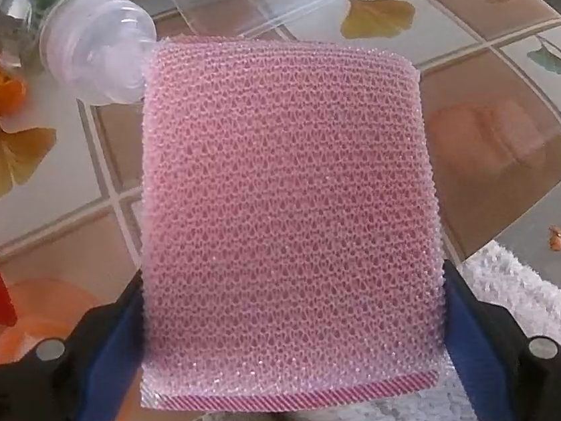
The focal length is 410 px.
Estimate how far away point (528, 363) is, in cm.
6.5
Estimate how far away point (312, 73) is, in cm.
10.2
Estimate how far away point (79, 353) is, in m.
0.068
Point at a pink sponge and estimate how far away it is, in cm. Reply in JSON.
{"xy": [294, 230], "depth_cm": 9.4}
